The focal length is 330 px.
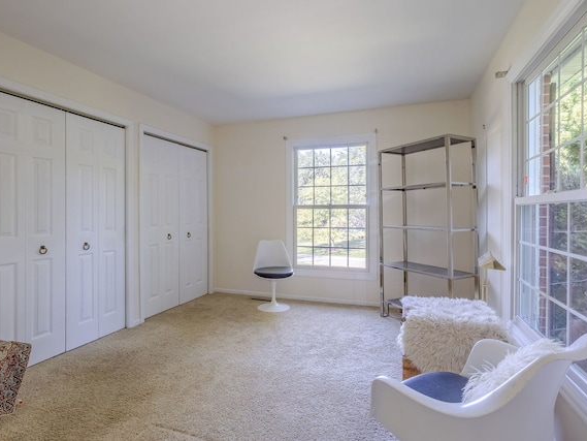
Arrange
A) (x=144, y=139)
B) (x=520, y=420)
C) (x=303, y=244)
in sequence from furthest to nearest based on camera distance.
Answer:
(x=303, y=244) > (x=144, y=139) > (x=520, y=420)

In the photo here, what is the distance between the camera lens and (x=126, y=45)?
2515mm

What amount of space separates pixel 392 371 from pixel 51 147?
10.6 feet

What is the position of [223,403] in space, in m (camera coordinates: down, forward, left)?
(1.14, 2.06, 0.44)

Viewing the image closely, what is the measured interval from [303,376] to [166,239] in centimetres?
244

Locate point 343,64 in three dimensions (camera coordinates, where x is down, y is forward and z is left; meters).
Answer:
(-1.35, 2.90, -0.43)

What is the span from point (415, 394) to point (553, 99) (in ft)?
5.48

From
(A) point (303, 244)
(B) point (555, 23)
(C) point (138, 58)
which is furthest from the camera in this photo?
(A) point (303, 244)

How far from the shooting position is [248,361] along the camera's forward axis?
264 centimetres

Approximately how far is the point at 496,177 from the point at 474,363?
5.30 ft

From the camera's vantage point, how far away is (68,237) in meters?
2.82

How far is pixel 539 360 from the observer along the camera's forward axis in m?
1.00

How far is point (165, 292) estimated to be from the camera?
13.1 ft

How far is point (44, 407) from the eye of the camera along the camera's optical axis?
1990mm

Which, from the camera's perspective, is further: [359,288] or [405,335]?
[359,288]

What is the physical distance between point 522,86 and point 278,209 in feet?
9.87

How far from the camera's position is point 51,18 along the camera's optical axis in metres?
2.15

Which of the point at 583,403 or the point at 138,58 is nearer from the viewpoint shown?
the point at 583,403

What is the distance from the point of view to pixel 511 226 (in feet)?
7.36

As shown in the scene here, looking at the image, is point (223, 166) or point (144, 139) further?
point (223, 166)

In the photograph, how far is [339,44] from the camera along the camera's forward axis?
2556mm

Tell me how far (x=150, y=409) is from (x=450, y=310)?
6.37 ft

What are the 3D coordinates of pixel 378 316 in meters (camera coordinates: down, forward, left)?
(1.09, 3.79, -0.95)
